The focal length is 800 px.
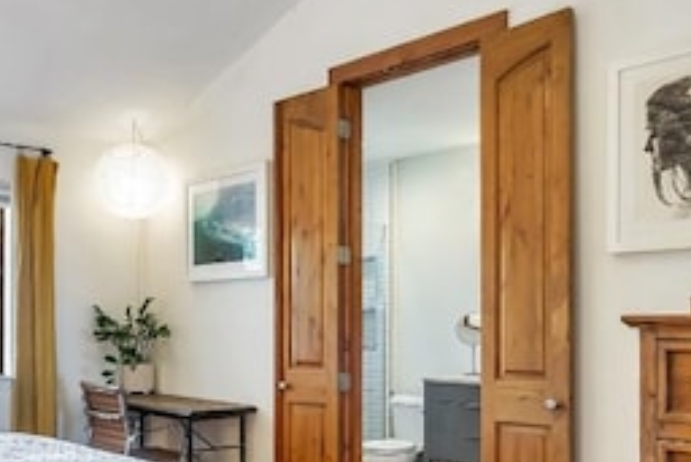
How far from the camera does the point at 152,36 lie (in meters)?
4.34

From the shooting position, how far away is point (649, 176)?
9.79 feet

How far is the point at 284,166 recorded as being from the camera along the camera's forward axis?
4.34 m

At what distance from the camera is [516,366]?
326 centimetres

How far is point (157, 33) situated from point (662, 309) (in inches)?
113

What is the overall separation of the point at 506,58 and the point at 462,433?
2290mm

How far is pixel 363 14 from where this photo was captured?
409 cm

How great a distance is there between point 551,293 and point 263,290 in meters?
1.77

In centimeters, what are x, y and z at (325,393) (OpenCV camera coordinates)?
(-11, 83, 396)

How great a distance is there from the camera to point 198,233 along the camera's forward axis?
189 inches

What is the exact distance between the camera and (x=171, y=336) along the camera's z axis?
16.3 ft

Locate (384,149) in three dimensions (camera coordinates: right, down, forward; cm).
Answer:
(26, -55, 597)

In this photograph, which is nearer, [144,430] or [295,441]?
[295,441]

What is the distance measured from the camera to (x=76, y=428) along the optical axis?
4.75 meters

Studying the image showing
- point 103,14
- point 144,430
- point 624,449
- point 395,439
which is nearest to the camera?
point 624,449

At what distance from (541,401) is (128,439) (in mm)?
2202

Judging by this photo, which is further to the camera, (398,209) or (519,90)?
(398,209)

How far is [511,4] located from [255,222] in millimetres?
1741

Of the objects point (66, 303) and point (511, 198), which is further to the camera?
point (66, 303)

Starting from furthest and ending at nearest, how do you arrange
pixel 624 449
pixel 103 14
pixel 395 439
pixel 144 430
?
pixel 395 439 → pixel 144 430 → pixel 103 14 → pixel 624 449

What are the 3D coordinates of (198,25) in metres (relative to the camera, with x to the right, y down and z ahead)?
(-0.79, -1.05, 4.34)

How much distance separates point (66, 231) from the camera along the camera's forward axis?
4.87 metres

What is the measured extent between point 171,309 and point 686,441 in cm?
340
